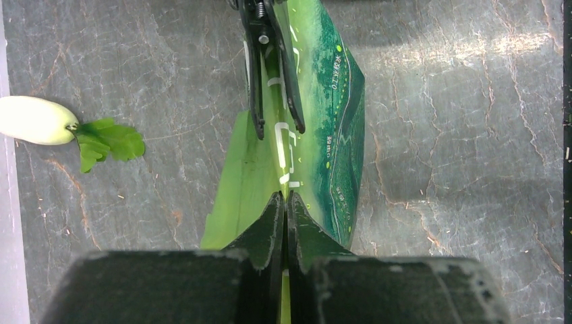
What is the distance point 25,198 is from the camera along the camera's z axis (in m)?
0.433

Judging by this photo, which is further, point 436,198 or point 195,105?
point 195,105

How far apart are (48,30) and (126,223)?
0.296 metres

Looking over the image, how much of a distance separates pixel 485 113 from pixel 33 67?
1.948 ft

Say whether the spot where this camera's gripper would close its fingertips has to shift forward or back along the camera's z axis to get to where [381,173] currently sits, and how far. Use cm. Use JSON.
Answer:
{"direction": "forward", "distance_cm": 17.7}

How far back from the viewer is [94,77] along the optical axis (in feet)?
1.305

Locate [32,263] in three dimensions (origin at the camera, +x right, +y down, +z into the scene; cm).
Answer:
(-39.1, 15.3, 43.8)

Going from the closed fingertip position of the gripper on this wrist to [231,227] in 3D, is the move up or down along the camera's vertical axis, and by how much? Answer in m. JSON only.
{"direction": "down", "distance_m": 0.023}

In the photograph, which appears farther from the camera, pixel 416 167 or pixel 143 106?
pixel 143 106

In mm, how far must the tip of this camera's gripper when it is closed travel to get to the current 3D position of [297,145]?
34

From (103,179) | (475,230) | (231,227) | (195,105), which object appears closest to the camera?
(231,227)

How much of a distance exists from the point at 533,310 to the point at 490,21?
0.998 ft

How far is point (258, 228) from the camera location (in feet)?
0.318

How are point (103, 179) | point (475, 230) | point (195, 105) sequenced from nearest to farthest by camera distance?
point (475, 230)
point (195, 105)
point (103, 179)

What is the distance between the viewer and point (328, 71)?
7.96 inches

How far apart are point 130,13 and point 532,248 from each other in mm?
551

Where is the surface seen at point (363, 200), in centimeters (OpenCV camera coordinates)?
(8.3, 4.3, 33.2)

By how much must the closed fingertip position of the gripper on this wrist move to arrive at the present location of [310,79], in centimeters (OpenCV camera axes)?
(1.5, -7.3, 4.3)

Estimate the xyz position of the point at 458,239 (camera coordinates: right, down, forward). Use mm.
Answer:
(182, 84, 314)

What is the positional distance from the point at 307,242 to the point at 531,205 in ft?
1.065

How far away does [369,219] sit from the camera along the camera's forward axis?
33.2 centimetres

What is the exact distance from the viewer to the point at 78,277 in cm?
3.2

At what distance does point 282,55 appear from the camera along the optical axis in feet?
0.413

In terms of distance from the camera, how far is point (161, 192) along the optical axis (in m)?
0.386

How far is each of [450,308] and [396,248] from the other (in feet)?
1.066

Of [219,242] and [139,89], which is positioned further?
[139,89]

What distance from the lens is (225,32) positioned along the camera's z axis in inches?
13.99
